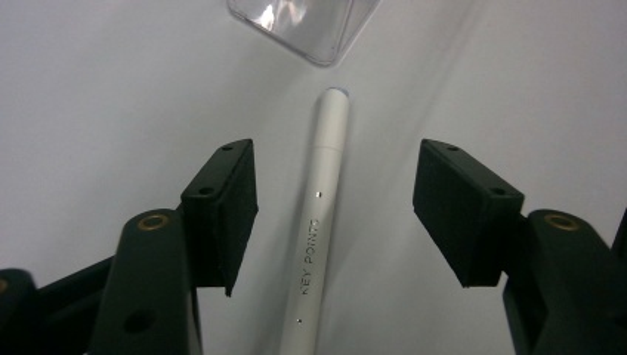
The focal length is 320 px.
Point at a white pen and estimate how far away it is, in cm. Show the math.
Pixel: (308, 271)
Edges: (301, 220), (332, 224)
Size in the image = √((332 − 301)² + (224 − 220)²) = 31 px
Physical size ≈ 1.2 cm
Distance = focal length × physical size ÷ size in the image = 320 × 1.2 ÷ 31 = 12.4 cm
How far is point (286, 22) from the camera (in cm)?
15.5
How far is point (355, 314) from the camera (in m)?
0.13
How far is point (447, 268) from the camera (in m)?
0.13
